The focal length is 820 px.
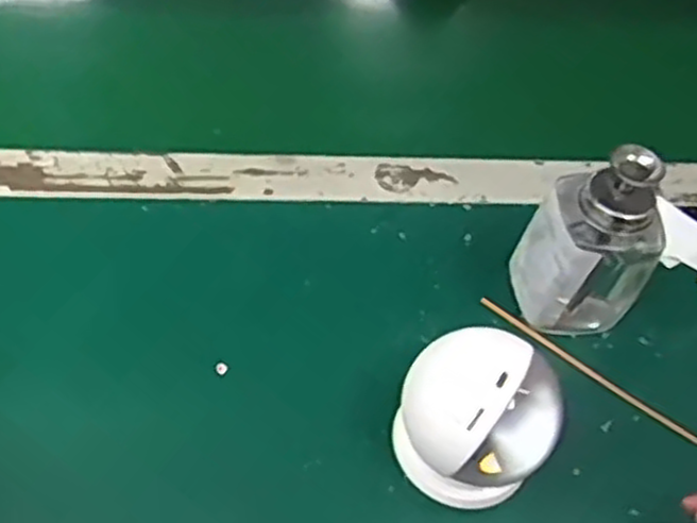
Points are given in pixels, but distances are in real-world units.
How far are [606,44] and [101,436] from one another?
774mm

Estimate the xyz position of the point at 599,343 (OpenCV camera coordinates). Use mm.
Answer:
(153, 50, 506)

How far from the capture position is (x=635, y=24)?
96.4 centimetres

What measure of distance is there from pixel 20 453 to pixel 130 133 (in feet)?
2.111

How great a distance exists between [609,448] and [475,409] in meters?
0.125

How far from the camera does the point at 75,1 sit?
909 millimetres

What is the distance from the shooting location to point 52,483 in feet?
1.610

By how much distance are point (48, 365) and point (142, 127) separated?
60.7 centimetres

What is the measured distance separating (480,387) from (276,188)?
0.224 meters

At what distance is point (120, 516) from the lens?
495 mm

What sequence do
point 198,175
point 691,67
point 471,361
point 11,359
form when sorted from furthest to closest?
point 691,67 > point 198,175 > point 11,359 > point 471,361

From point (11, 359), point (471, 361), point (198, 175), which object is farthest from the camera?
point (198, 175)

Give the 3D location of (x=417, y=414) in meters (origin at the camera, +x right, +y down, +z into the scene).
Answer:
(0.033, 0.074, 0.401)

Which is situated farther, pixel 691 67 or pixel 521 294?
pixel 691 67

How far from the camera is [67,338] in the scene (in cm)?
49.8

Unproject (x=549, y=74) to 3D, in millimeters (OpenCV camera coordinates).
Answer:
(254, -236, 1047)

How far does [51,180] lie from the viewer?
533 mm

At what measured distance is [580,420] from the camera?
1.541ft

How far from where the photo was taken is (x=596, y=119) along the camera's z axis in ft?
3.626

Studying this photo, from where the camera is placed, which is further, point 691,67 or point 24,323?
point 691,67

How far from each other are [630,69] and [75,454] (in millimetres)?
825

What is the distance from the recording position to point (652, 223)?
0.457 m

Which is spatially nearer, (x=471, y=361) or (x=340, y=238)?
(x=471, y=361)
